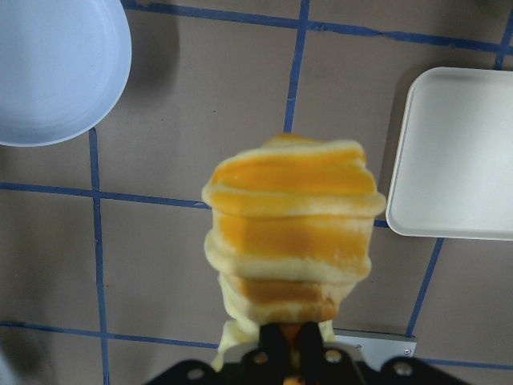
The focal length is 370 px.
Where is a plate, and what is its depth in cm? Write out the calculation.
Location: (451, 186)
Edges: (448, 236), (456, 68)
Size in pixels = √((456 − 448)² + (236 − 68)²) = 168 px
Real size ≈ 22.5 cm
Distance = focal length × real size / size in pixels = 370 × 22.5 / 168 = 49.6 cm
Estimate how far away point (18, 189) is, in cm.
50.7
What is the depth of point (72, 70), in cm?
44.5
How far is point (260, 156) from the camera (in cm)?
16.0
